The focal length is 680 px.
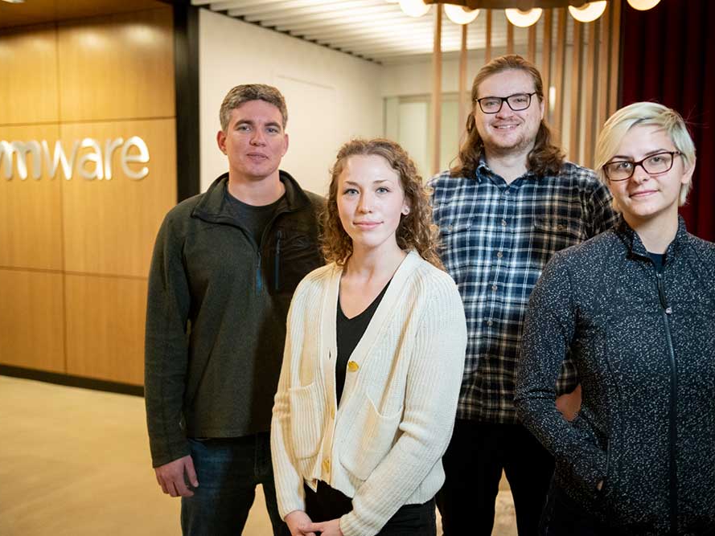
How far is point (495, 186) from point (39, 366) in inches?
214

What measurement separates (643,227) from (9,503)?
3592mm

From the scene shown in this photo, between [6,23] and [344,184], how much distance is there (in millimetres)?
5435

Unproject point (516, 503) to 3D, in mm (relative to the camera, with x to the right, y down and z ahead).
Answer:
(475, 702, 2036)

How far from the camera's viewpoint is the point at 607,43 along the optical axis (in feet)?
14.9

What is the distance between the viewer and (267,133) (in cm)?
198

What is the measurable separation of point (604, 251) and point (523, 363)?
0.31 m

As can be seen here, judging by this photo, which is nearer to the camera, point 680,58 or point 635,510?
point 635,510

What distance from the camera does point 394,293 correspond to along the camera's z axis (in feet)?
5.29

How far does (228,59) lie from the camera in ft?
18.8

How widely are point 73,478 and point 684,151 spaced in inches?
149

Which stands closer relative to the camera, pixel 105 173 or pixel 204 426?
pixel 204 426

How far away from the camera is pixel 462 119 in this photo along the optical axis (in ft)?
16.1

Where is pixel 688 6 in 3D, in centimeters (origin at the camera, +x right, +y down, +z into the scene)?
(200, -158, 411)

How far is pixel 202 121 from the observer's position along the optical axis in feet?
17.7

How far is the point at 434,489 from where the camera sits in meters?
1.62

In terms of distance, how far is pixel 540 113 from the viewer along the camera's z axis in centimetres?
203

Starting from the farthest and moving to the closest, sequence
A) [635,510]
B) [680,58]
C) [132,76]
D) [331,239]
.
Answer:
[132,76], [680,58], [331,239], [635,510]

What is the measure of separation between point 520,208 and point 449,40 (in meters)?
5.28

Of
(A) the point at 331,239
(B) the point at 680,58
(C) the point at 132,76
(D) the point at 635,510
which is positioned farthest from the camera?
(C) the point at 132,76

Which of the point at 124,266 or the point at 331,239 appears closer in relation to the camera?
the point at 331,239

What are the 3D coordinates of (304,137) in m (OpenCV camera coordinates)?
(-0.54, -1.35, 7.03)

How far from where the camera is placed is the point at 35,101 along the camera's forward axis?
5950mm
